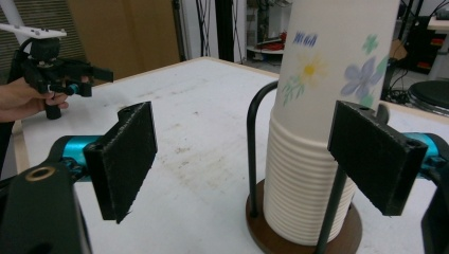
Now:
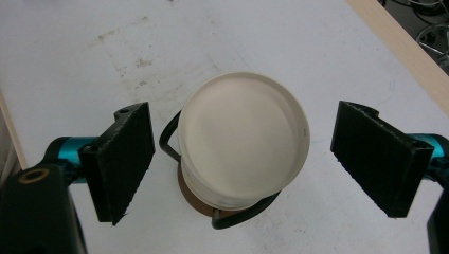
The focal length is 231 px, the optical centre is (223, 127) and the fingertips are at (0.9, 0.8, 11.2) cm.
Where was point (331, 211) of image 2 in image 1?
out of view
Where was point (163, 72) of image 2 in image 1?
[203, 152]
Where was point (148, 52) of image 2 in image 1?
[185, 142]
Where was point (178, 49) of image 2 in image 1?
[211, 136]
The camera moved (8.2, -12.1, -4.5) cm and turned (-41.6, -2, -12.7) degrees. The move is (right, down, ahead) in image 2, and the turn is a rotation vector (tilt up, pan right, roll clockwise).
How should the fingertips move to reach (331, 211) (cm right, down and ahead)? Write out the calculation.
Match in image 1: out of view, so can't triangulate
Depth by eye ≈ 26.9 cm
Right of the camera ≈ 12.7 cm
Down from the camera ≈ 9.9 cm
From the fingertips = (right, down, depth) − fingertips = (12.7, 9.9, 26.9) − (0.9, 0.8, 11.2) = (11.8, 9.1, 15.7) cm
Between the fingers? no
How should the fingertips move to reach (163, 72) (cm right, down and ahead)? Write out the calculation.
Match in image 1: (203, 152)
Lens distortion: small
With the camera's turn undone = (203, 152) rotated by (41.6, 2, 12.7) degrees = (224, -41)
Shift in y = -41 − 72 = -113 px
Pixels from centre = -41 − 127 = -168 px
Depth = (focal length × move down − pixels from centre × move ahead) / shift = (231 × (-12.1) − (-168) × (-4.5)) / (-113) = (-2795.1 − 756) / (-113) = -3551.1 / (-113) = 31.4 cm
Right of the camera = (x − centre x) × depth / focal length = (163 − 223) × 31.4 / 231 = -8.2 cm
Down from the camera = (y − centre y) × depth / focal length = (72 − 127) × 31.4 / 231 = -7.5 cm
From the fingertips = (right, down, depth) − fingertips = (-8.2, -7.5, 31.4) − (0.9, 0.8, 11.2) = (-9.1, -8.3, 20.2) cm
Between the fingers? no
